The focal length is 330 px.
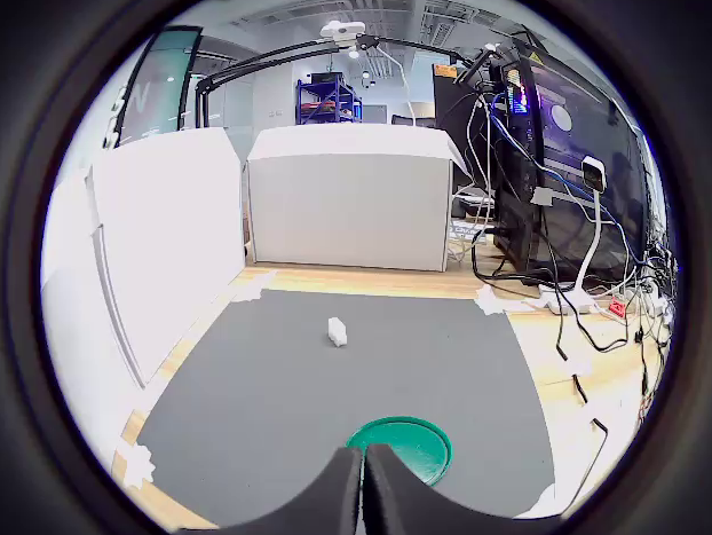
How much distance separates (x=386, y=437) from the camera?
23.1 centimetres

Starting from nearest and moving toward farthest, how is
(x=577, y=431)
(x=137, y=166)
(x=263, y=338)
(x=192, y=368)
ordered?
(x=577, y=431) → (x=137, y=166) → (x=192, y=368) → (x=263, y=338)

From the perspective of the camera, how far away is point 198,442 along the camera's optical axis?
0.206 m

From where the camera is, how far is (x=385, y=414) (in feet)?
0.854

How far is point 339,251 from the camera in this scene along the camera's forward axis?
0.549 meters

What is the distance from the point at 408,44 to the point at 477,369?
518mm

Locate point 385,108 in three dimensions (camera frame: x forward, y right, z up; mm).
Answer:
(5238, 526, 2945)

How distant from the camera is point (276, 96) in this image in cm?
421.7

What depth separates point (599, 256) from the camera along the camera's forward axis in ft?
1.496

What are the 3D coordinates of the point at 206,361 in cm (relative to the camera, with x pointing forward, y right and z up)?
(31.9, -17.2, -10.6)

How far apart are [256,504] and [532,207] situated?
534 millimetres

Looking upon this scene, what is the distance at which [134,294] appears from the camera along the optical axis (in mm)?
259

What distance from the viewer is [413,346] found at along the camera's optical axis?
1.150 feet

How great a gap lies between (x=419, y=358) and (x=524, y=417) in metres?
0.146

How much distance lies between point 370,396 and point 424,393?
51mm

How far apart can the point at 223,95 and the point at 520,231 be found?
4589mm

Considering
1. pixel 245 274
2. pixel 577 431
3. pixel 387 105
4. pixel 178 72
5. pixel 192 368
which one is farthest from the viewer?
pixel 387 105

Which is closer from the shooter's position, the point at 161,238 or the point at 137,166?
the point at 137,166

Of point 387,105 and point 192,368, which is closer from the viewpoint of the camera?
point 192,368

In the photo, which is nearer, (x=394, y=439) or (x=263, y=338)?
(x=394, y=439)

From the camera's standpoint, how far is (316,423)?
25.0 cm

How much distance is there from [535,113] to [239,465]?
0.589 m

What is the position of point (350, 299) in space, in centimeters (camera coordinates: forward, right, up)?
(45.5, -0.7, -4.4)
